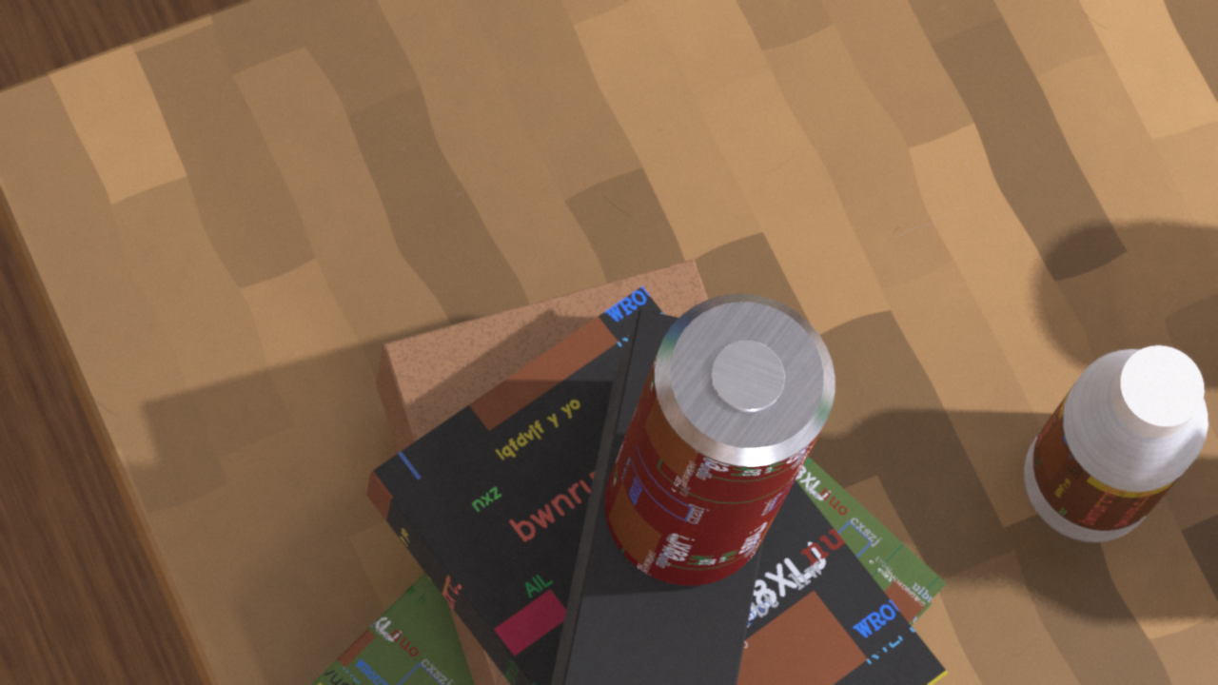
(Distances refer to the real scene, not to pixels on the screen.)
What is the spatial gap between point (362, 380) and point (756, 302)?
1.091ft

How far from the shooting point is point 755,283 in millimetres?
1406

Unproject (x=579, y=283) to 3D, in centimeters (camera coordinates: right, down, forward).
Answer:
(-1.1, -2.3, 139.7)

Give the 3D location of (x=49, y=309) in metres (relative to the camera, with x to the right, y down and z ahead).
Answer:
(-0.208, -0.012, 1.371)

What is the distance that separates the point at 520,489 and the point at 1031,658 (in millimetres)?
225

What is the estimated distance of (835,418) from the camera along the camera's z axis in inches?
54.75

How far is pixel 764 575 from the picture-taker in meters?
1.262

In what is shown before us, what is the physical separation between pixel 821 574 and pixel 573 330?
0.129m

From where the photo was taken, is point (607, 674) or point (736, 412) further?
point (607, 674)

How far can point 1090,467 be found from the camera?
1322 mm

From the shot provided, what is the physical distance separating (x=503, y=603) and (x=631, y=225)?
0.213 m

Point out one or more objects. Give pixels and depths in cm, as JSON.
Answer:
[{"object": "bottle", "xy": [1117, 442], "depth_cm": 130.8}]

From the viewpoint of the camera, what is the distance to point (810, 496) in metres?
1.349

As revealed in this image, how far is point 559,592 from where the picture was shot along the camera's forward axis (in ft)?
4.105

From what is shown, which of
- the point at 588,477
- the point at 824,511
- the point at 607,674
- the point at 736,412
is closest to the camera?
the point at 736,412

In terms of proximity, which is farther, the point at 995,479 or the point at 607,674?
the point at 995,479

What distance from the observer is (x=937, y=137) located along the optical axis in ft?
4.708

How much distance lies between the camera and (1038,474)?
1370 mm
